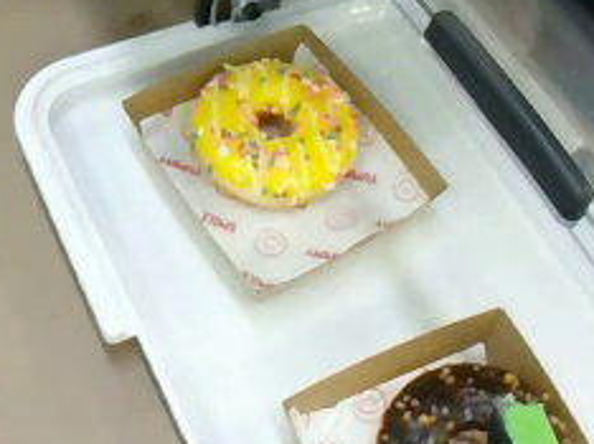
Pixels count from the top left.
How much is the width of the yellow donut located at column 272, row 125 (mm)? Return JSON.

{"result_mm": 92}

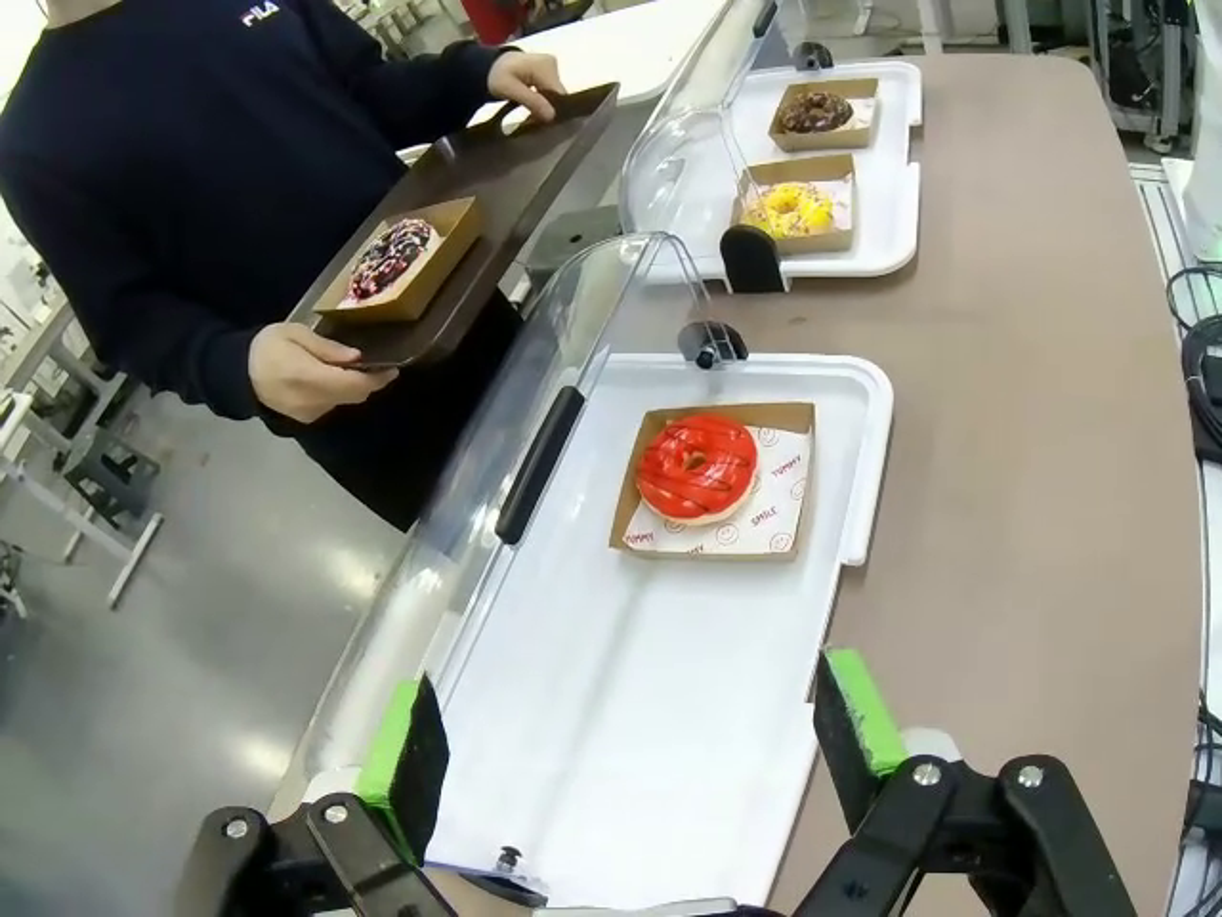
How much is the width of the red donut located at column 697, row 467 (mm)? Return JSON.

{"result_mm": 85}

